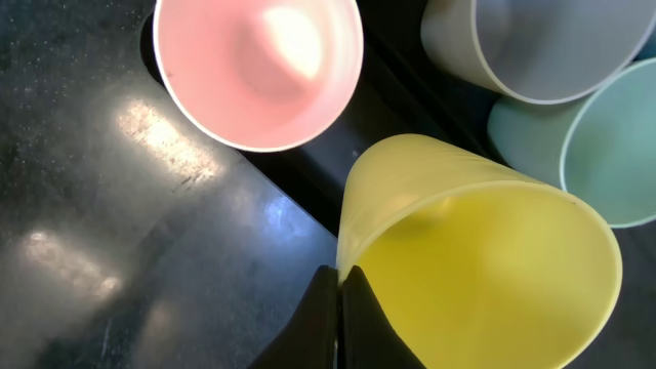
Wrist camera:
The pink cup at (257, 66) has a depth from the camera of 19.7 centimetres.
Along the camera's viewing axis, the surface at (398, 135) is 21.3 centimetres out.
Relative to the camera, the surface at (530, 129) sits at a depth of 17.2 centimetres.
